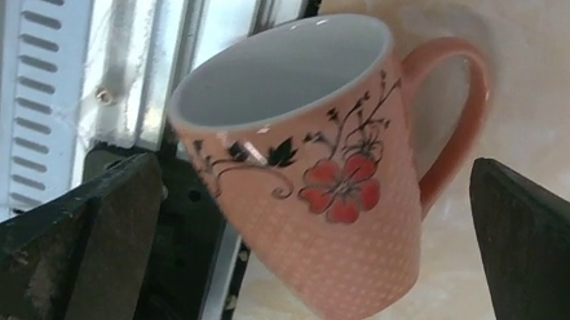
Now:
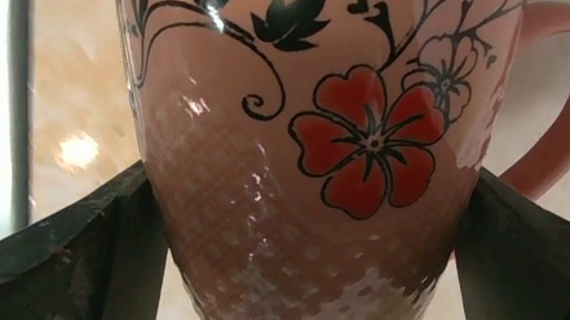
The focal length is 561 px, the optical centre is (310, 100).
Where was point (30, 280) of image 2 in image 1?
on the gripper
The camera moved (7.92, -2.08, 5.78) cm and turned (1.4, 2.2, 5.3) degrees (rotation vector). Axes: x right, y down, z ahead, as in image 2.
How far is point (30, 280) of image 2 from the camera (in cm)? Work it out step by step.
In image 1: it moves with the camera, so can't triangulate
Depth by eye: about 7.1 cm
